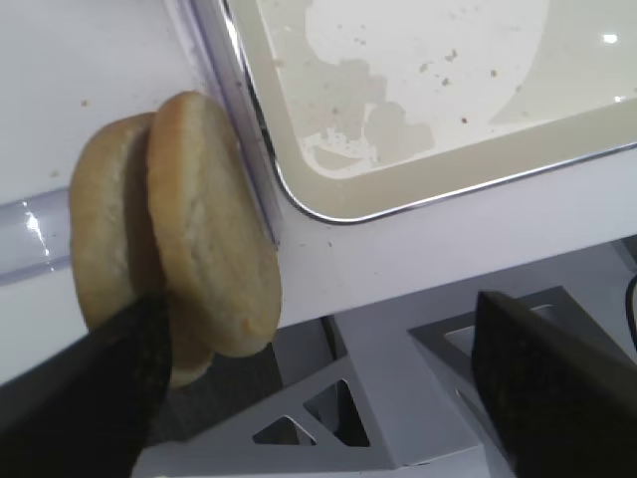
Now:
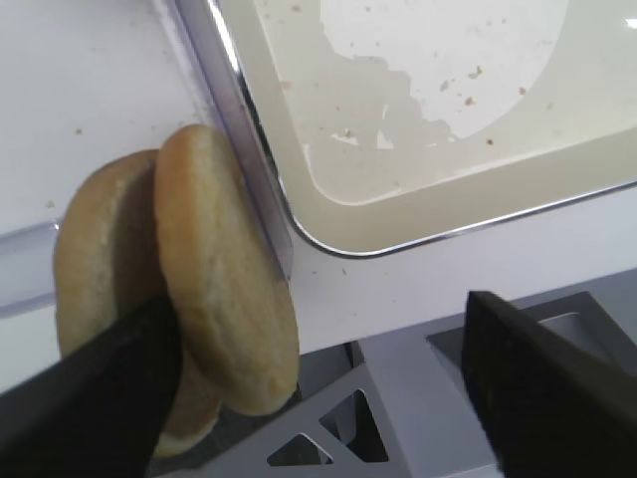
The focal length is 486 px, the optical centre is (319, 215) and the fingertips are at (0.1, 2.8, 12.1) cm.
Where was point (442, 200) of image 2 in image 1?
[421, 173]
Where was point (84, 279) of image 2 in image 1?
[97, 209]
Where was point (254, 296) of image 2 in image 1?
[236, 249]
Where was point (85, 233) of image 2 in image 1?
[99, 170]
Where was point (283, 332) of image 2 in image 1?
[264, 289]
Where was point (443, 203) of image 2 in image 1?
[422, 176]
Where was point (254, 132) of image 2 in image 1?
[250, 104]
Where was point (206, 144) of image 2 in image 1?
[198, 107]
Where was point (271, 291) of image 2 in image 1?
[255, 251]
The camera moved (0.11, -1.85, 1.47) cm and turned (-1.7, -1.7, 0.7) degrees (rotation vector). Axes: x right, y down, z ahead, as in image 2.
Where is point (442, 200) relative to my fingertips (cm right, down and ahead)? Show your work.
In image 1: (421, 173)
Lens distortion: small
With the camera's turn undone = (421, 173) rotated by (1.7, 1.7, -0.7) degrees = (436, 157)
Shift in y = 157 − 200 = -43 px
Pixels from centre = 157 − 215 = -58 px
Depth = (focal length × move down − pixels from centre × move ahead) / shift = (486 × (-1.85) − (-58) × 1.47) / (-43) = (-899.1 − (-85.26)) / (-43) = -813.84 / (-43) = 18.9 cm
Right of the camera = (x − centre x) × depth / focal length = (442 − 319) × 18.9 / 486 = 4.8 cm
Down from the camera = (y − centre y) × depth / focal length = (200 − 215) × 18.9 / 486 = -0.6 cm
From the fingertips = (right, down, depth) − fingertips = (4.8, -0.6, 18.9) − (0.1, 2.8, 12.1) = (4.7, -3.4, 6.8) cm
Is that point where the fingertips would close? no
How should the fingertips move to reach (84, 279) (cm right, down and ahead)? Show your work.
In image 1: (97, 209)
Lens distortion: small
With the camera's turn undone = (97, 209) rotated by (1.7, 1.7, -0.7) degrees = (114, 197)
Shift in y = 197 − 279 = -82 px
Pixels from centre = 197 − 215 = -18 px
Depth = (focal length × move down − pixels from centre × move ahead) / shift = (486 × (-1.85) − (-18) × 1.47) / (-82) = (-899.1 − (-26.46)) / (-82) = -872.64 / (-82) = 10.6 cm
Right of the camera = (x − centre x) × depth / focal length = (84 − 319) × 10.6 / 486 = -5.1 cm
Down from the camera = (y − centre y) × depth / focal length = (279 − 215) × 10.6 / 486 = 1.4 cm
From the fingertips = (right, down, depth) − fingertips = (-5.1, 1.4, 10.6) − (0.1, 2.8, 12.1) = (-5.2, -1.4, -1.5) cm
Is that point where the fingertips would close? no
